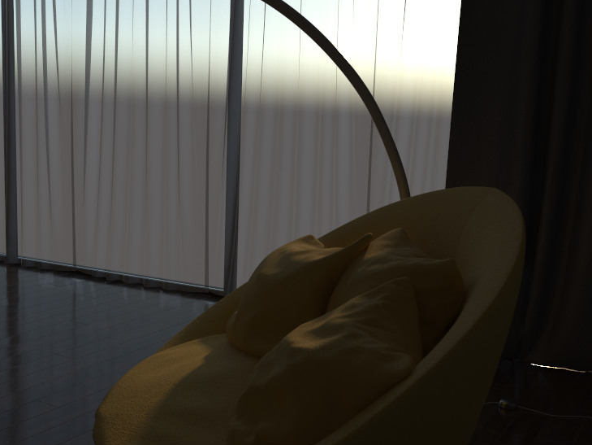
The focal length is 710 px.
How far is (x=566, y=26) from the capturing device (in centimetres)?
312

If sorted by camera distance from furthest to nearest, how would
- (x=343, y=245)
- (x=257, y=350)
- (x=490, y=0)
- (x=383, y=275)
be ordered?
(x=490, y=0) → (x=343, y=245) → (x=257, y=350) → (x=383, y=275)

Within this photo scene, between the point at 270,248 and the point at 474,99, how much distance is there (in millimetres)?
1620

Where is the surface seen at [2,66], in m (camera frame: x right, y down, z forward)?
(-2.07, -1.11, 5.26)

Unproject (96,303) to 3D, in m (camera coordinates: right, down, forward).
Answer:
(-1.21, 0.49, 4.47)

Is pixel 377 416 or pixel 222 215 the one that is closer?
pixel 377 416

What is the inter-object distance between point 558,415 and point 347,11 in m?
2.41

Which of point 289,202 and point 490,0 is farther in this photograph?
point 289,202

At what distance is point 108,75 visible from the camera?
4.84m

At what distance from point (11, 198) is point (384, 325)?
4333 millimetres

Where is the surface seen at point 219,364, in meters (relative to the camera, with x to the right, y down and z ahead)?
(-0.22, 0.42, 2.15)

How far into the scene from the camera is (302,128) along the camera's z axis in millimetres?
4179

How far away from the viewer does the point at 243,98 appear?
14.5ft

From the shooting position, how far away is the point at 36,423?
2775mm

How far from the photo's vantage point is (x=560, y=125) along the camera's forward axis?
3194mm

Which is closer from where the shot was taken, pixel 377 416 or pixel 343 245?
pixel 377 416

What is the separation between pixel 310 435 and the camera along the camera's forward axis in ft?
5.02

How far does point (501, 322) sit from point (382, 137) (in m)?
1.50

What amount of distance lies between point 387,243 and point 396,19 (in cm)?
210

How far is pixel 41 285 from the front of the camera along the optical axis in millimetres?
4870

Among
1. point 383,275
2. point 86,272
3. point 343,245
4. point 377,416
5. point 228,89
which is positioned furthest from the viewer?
point 86,272

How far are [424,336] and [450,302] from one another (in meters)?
0.11

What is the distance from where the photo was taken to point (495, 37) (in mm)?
3329
